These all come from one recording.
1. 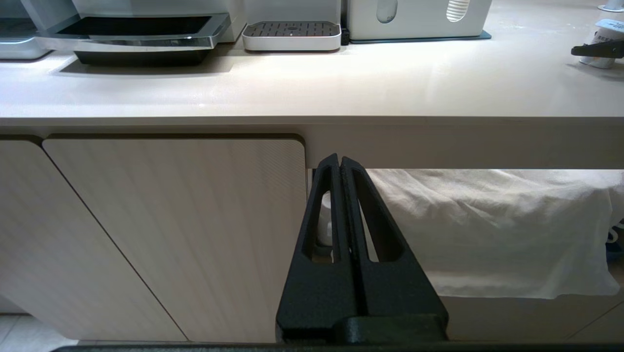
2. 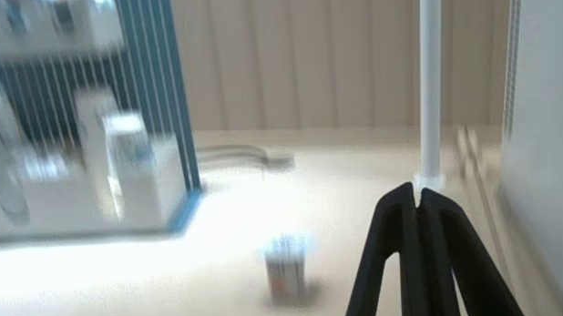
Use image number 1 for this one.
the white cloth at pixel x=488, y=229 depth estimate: 76 centimeters
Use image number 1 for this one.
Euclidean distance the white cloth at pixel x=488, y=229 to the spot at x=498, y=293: 17 centimeters
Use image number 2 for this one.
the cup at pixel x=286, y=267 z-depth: 67 centimeters
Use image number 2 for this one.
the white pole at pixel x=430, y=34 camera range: 90 centimeters
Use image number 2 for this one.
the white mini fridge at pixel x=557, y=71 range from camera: 62 centimeters
